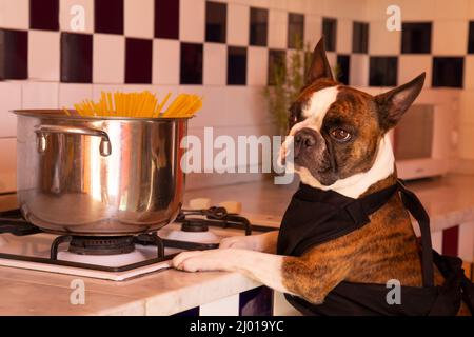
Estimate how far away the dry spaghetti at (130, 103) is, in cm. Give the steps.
Edges: (74, 104), (202, 103)
True size: about 21.8 cm
Size in pixels = sqrt((202 - 74)^2 + (104 - 103)^2) = 128 px
Focal length: about 830 px
Distance = focal length * true size / size in pixels = 830 * 21.8 / 128 = 141.4 cm
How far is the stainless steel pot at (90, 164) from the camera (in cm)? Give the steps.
Edges: (17, 173), (183, 173)
True size: about 25.8 cm
Size in pixels = 183 - 17 = 166 px
Distance = focal length * true size / size in pixels = 830 * 25.8 / 166 = 129.0 cm
